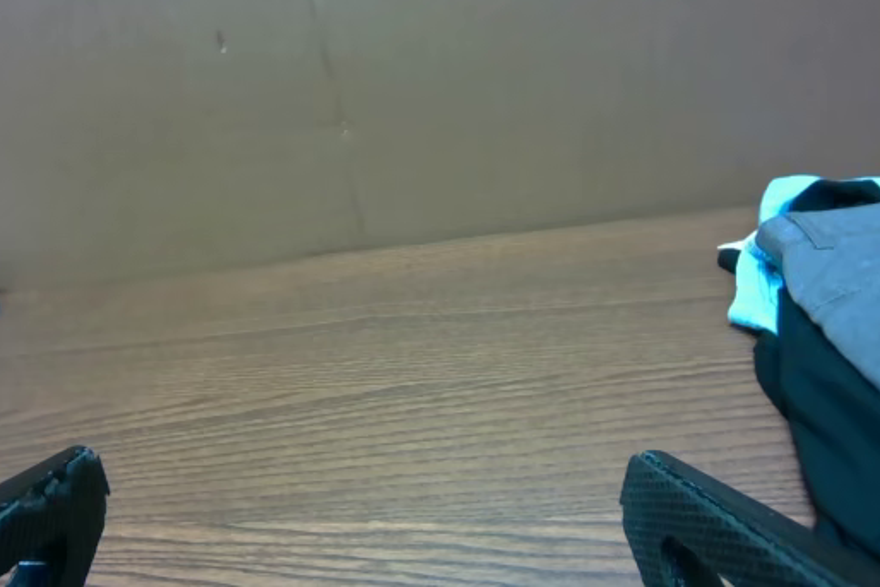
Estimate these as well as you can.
Q1. Am I, at my fingertips, closer than 0.13 m to the fabric at column 853, row 433?
[A] No
[B] Yes
A1. [A]

Q2. The grey cloth at column 841, row 252 — how far ahead of the fingertips along the approach axis?
[A] 0.27 m
[B] 0.52 m
A2. [A]

Q3. Is the grey cloth at column 841, row 252 leftward or rightward of the gripper?
[A] right
[B] left
A3. [A]

